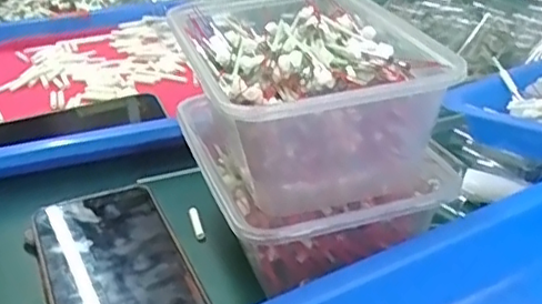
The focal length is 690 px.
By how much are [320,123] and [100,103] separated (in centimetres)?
31.4

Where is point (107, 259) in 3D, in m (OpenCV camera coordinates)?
(-0.093, 0.061, 0.388)

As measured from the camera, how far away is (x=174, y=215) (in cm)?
42.8

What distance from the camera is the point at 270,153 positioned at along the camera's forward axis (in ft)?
1.149

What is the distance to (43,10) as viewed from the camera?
0.857m

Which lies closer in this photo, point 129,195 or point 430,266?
point 430,266

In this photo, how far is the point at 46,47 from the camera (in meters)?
0.714

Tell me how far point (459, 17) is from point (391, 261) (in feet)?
1.316

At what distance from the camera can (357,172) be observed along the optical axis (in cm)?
35.5

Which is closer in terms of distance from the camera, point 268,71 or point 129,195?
point 268,71

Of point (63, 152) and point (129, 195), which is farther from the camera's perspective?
point (63, 152)

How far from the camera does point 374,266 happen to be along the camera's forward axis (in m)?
0.328

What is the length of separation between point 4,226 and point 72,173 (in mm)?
76

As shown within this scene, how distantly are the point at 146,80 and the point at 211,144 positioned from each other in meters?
0.242

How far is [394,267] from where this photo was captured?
1.070 ft

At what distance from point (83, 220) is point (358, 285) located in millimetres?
186

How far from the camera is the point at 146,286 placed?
0.367m

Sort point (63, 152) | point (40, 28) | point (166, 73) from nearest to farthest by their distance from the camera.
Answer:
point (63, 152) → point (166, 73) → point (40, 28)

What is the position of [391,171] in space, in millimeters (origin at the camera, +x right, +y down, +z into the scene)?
(63, 10, 358)

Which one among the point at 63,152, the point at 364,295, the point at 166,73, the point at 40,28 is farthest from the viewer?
the point at 40,28

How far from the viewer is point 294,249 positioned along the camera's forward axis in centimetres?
38.3

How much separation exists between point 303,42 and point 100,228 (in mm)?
167

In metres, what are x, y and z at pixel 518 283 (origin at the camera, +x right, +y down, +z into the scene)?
(0.123, 0.065, 0.343)
